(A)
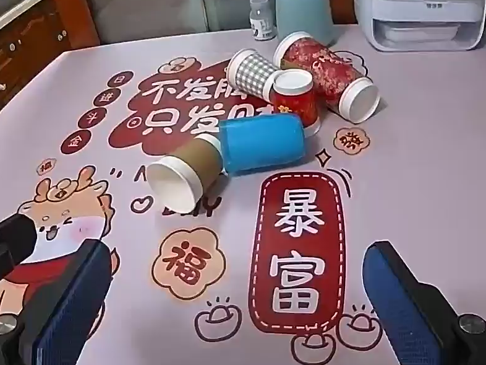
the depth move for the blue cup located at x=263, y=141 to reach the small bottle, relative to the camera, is farther
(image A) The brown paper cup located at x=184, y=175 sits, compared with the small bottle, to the left in the photo.
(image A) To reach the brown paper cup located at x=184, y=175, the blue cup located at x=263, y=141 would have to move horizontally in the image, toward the left.
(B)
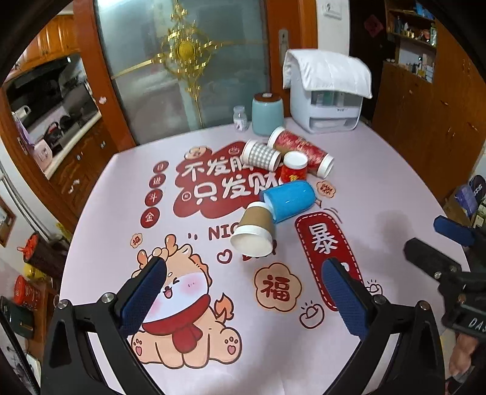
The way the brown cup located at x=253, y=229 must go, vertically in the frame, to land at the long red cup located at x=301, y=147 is up.
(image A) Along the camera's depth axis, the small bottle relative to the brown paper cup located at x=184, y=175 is farther.
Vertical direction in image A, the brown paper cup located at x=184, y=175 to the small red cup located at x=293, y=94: up.
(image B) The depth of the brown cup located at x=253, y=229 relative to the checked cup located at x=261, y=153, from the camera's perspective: closer.
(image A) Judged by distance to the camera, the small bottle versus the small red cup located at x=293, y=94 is farther.
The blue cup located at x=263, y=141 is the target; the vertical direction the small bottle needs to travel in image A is down.
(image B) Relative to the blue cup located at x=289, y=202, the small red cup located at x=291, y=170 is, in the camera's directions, 19 millimeters right, 72 millimeters up and 43 millimeters forward.
